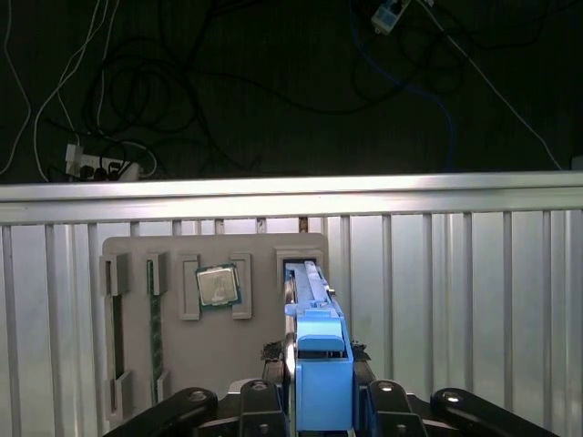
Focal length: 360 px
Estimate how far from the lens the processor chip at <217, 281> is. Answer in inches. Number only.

12.6

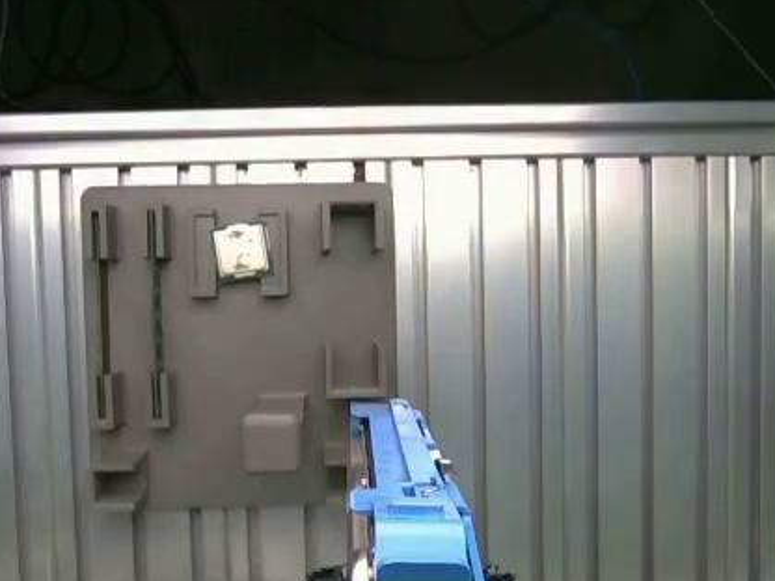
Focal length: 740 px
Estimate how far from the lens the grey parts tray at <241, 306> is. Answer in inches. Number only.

19.4

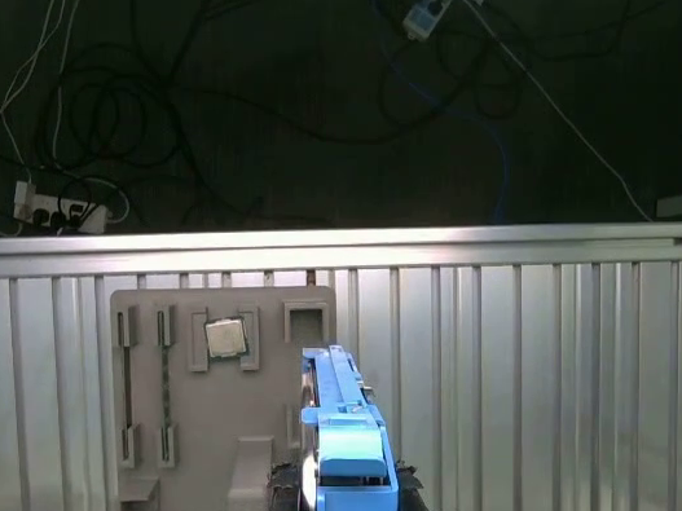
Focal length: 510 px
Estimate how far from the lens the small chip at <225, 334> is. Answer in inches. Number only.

18.2

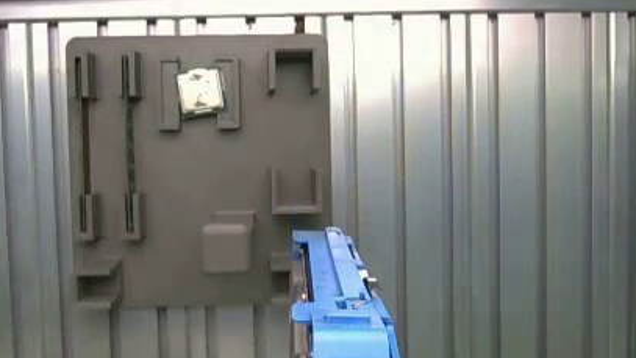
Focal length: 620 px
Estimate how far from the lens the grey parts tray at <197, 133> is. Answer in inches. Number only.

19.4

